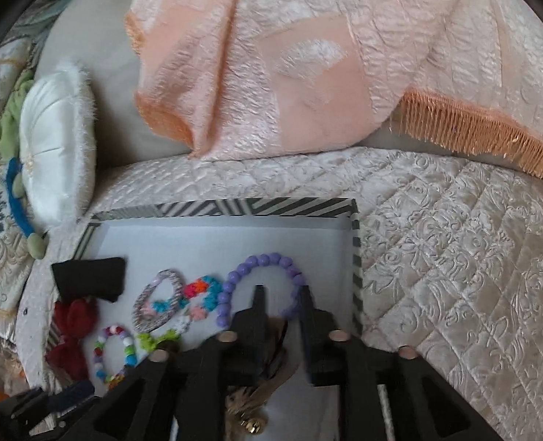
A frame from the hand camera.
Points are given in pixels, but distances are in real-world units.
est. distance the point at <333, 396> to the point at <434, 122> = 9.6 inches
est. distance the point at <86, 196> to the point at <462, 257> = 21.2 inches
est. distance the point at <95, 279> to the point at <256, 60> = 11.4 inches
